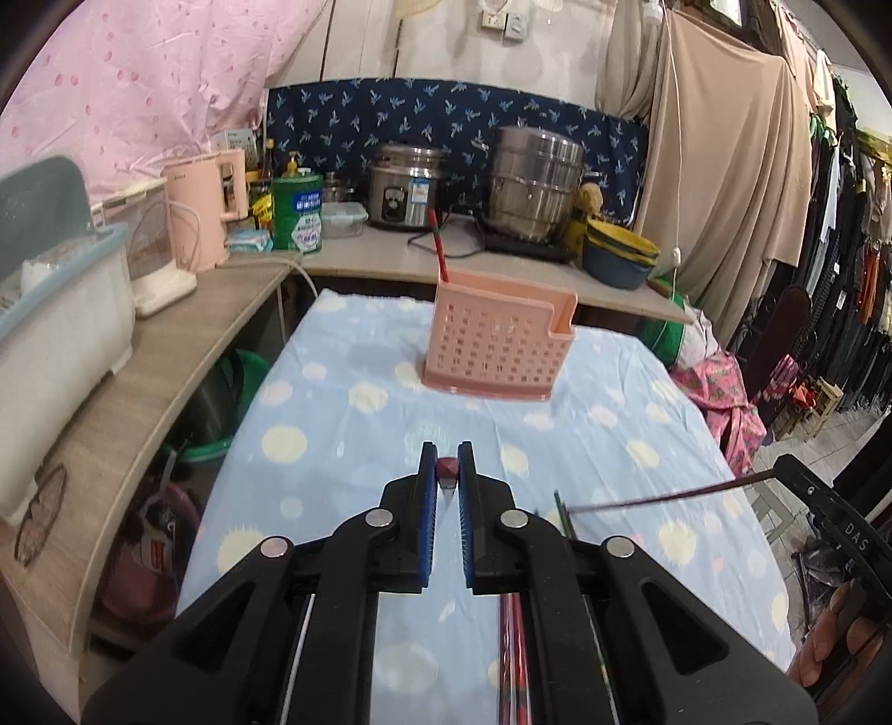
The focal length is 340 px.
For this image, determine the depth of the dark red chopstick.
121 mm.

Can you tell whether the pink perforated utensil holder is broader than 98 mm?
Yep.

How far is the thin rod at pixel (662, 498) to the dark red chopstick at pixel (447, 467)?
366 mm.

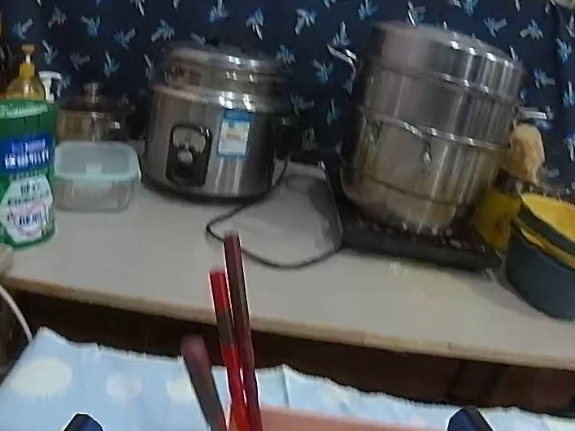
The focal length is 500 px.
For this image, determine the depth of the steel steamer pot.
686 mm.

How far is the steel steamer pot at pixel (429, 124) to the counter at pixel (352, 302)?
290 mm.

